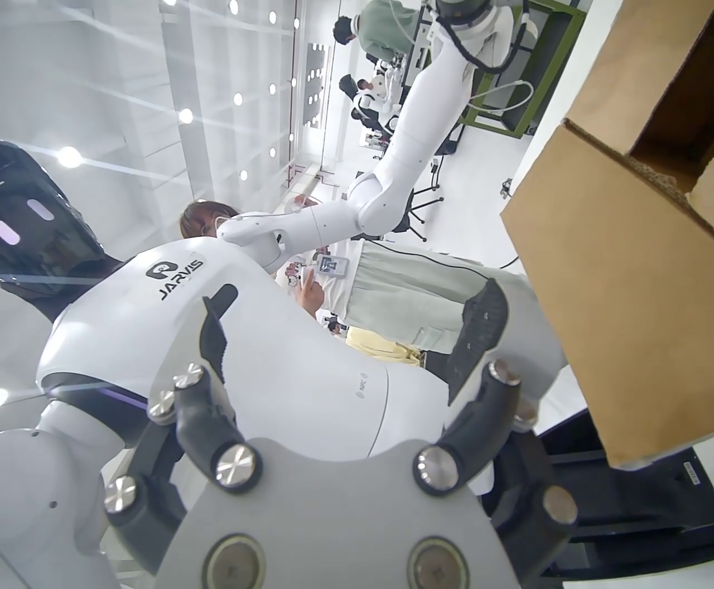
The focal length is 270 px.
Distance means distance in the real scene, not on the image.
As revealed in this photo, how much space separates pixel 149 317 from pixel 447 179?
132.45 inches

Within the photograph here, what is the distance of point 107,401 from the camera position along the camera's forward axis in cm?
26.4

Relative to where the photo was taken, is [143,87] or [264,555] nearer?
[264,555]

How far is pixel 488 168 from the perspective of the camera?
83.15 inches

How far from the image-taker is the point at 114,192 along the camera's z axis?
3386 millimetres

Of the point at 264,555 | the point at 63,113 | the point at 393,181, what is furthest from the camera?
the point at 63,113

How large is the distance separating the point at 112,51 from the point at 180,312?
449.8 cm

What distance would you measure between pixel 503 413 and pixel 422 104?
456 millimetres

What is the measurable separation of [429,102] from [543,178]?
20.9cm

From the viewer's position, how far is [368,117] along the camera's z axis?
9.127 feet

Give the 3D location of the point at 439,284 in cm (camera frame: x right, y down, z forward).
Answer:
(31.2, -0.7, 89.4)

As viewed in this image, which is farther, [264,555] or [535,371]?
[535,371]

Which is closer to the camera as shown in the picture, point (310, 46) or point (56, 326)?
point (56, 326)

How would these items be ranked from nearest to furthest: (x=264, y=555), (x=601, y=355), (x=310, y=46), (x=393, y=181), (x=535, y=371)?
(x=264, y=555) → (x=535, y=371) → (x=601, y=355) → (x=393, y=181) → (x=310, y=46)

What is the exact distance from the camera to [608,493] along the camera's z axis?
0.486m

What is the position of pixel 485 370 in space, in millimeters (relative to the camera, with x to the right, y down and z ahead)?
(39, 24, 74)

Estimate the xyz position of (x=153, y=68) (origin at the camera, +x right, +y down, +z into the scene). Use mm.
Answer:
(-2517, -2872, 3248)

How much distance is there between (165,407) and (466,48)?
459 mm

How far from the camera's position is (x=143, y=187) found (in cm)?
371.1

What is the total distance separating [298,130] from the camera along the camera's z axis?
594.8 centimetres

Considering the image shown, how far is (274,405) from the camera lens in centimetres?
31.8

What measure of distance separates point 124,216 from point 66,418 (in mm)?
4524

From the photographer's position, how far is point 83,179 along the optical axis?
3027 millimetres
